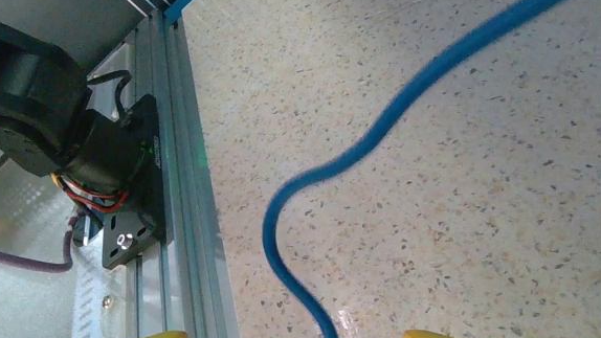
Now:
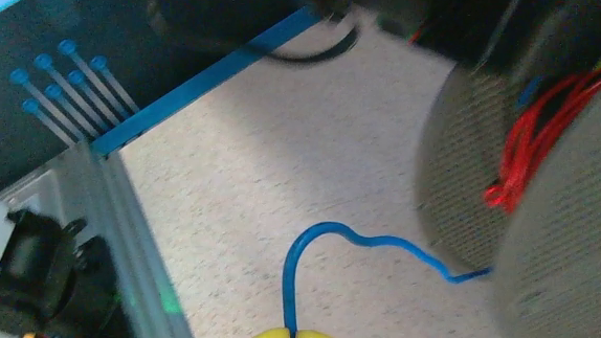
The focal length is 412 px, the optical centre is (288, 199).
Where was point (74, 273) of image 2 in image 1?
[89, 112]
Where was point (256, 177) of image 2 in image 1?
[305, 2]
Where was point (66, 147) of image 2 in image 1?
[142, 17]
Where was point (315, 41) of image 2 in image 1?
out of view
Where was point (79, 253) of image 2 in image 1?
[129, 111]
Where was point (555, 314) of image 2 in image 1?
out of view
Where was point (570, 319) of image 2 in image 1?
out of view
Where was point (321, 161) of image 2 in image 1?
out of view
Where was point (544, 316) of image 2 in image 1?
out of view
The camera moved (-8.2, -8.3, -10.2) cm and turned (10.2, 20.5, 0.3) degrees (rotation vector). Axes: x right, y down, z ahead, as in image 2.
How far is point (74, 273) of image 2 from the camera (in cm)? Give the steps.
Same point in image 1: (89, 112)
Lens distortion: small
Without the rotation = (89, 112) rotated by (-10.2, -20.5, -0.3) degrees = (-134, 175)
Disparity in x = -134 - 74 = -208 px
Pixels from centre = -134 - 288 = -422 px
Depth = (focal length · move right - pixels from centre · move ahead) / disparity = (412 · (-8.2) - (-422) · (-10.2)) / (-208) = (-3378.4 - 4304.4) / (-208) = -7682.8 / (-208) = 36.9 cm
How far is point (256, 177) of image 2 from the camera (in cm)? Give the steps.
Same point in image 1: (305, 2)
Lens distortion: small
Without the rotation = (305, 2) rotated by (-10.2, -20.5, -0.3) degrees = (156, 79)
Disparity in x = 156 - 256 = -100 px
Pixels from centre = 156 - 288 = -132 px
Depth = (focal length · move right - pixels from centre · move ahead) / disparity = (412 · (-8.2) - (-132) · (-10.2)) / (-100) = (-3378.4 - 1346.4) / (-100) = -4724.8 / (-100) = 47.2 cm
